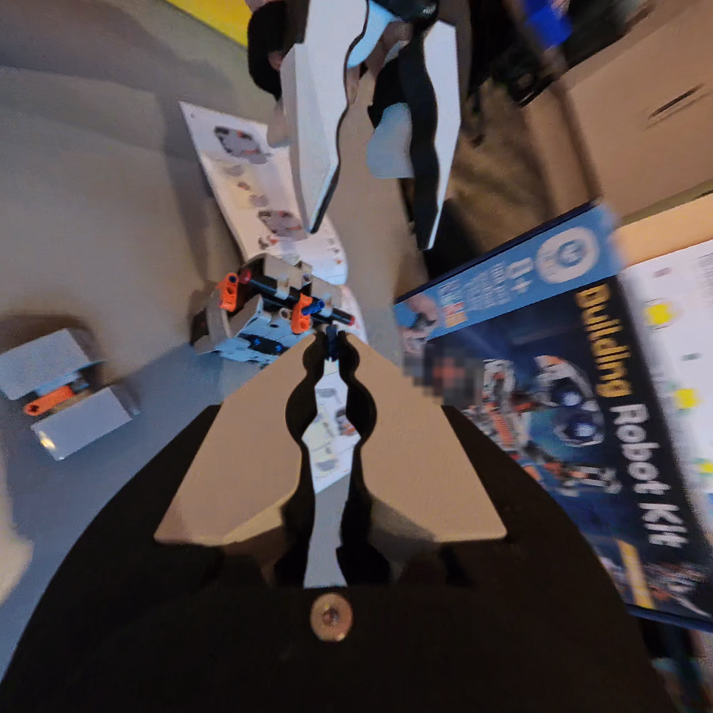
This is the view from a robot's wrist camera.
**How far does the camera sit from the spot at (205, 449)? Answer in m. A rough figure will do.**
approximately 0.08 m

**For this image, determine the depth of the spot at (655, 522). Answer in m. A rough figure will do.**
approximately 0.27 m

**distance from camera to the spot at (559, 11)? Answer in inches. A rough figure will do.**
approximately 69 in

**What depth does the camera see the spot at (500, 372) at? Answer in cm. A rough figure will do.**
approximately 36 cm

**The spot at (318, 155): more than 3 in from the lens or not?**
yes

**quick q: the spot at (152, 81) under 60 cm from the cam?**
yes

